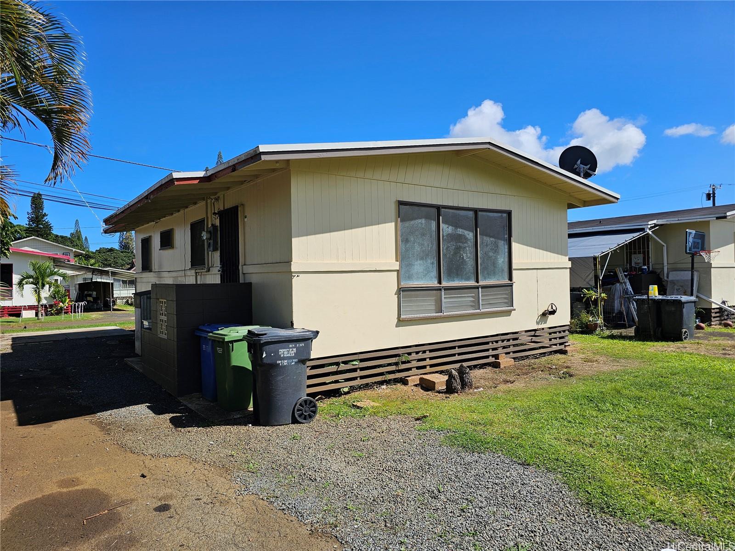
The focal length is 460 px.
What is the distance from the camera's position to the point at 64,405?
674 cm

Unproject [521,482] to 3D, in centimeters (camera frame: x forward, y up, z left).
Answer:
(382, -171, -126)

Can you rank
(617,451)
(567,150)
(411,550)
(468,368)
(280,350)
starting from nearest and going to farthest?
(411,550), (617,451), (280,350), (468,368), (567,150)

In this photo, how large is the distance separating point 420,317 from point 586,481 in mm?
4191

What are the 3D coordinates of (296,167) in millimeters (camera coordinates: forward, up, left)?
(6504, 1510, 995)

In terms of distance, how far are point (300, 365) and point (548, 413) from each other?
3.12m

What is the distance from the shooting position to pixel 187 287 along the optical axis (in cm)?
677

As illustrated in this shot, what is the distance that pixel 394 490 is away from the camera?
3.78 m

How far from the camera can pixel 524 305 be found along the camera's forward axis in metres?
9.55

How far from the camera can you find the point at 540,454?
4383 mm

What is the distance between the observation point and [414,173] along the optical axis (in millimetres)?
7797

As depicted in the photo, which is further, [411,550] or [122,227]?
[122,227]

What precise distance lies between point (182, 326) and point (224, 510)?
379 centimetres

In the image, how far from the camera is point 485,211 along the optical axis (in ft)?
29.1

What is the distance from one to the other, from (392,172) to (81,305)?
25.6m

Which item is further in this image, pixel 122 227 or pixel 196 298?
pixel 122 227

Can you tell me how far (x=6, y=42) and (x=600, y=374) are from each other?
976cm

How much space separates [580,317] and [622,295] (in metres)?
2.03

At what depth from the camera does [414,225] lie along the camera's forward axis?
7.84 meters

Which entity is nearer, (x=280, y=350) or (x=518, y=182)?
(x=280, y=350)

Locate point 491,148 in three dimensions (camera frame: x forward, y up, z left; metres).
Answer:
(8.12, 2.22, -2.18)

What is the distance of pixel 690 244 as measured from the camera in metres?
13.9

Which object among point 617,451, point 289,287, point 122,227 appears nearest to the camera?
point 617,451
